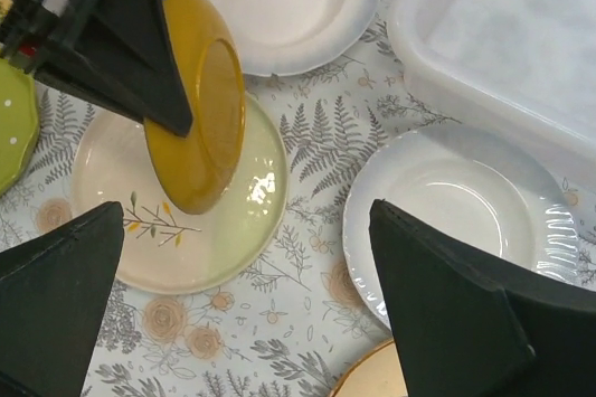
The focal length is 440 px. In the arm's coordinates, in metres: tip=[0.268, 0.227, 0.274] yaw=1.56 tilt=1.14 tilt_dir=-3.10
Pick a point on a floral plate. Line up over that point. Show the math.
Floral plate: at (217, 245)
Spot straight below the gripper: (284, 250)
Error right in the picture ≈ -0.062 m
Error up in the picture ≈ 0.004 m
Picture right, in the arm's axes = (cos(yaw), sin(yaw)) = (cos(1.56), sin(1.56)) = (0.011, 1.000)
Picture up, in the arm's axes = (-sin(yaw), cos(yaw)) = (-1.000, 0.011)
Move = error right · picture right + error up · picture up = -0.062 · (0.011, 1.000) + 0.004 · (-1.000, 0.011) = (-0.005, -0.062) m
New position = tip + move = (0.268, 0.227) + (-0.005, -0.062) = (0.263, 0.165) m
Length of the move = √((-0.005)² + (-0.062)²) = 0.062 m
Lined up before the move (within 0.02 m)? 0.062 ≥ 0.02, so no
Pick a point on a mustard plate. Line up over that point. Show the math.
Mustard plate: at (198, 121)
Spot straight below the gripper: (284, 250)
Error right in the picture ≈ -0.039 m
Error up in the picture ≈ 0.063 m
Picture right, in the arm's axes = (cos(yaw), sin(yaw)) = (cos(1.56), sin(1.56)) = (0.011, 1.000)
Picture up, in the arm's axes = (-sin(yaw), cos(yaw)) = (-1.000, 0.011)
Move = error right · picture right + error up · picture up = -0.039 · (0.011, 1.000) + 0.063 · (-1.000, 0.011) = (-0.063, -0.038) m
New position = tip + move = (0.268, 0.227) + (-0.063, -0.038) = (0.205, 0.189) m
Length of the move = √((-0.063)² + (-0.038)²) = 0.074 m
Lined up before the move (within 0.02 m)? 0.074 ≥ 0.02, so no
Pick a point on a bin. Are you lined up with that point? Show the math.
Bin: at (518, 3)
Spot straight below the gripper: (284, 250)
Error right in the picture ≈ 0.232 m
Error up in the picture ≈ 0.233 m
Picture right, in the arm's axes = (cos(yaw), sin(yaw)) = (cos(1.56), sin(1.56)) = (0.011, 1.000)
Picture up, in the arm's axes = (-sin(yaw), cos(yaw)) = (-1.000, 0.011)
Move = error right · picture right + error up · picture up = 0.232 · (0.011, 1.000) + 0.233 · (-1.000, 0.011) = (-0.230, 0.235) m
New position = tip + move = (0.268, 0.227) + (-0.230, 0.235) = (0.038, 0.462) m
Length of the move = √((-0.230)² + 0.235²) = 0.329 m
Lined up (within 0.02 m)? 0.329 ≥ 0.02, so no
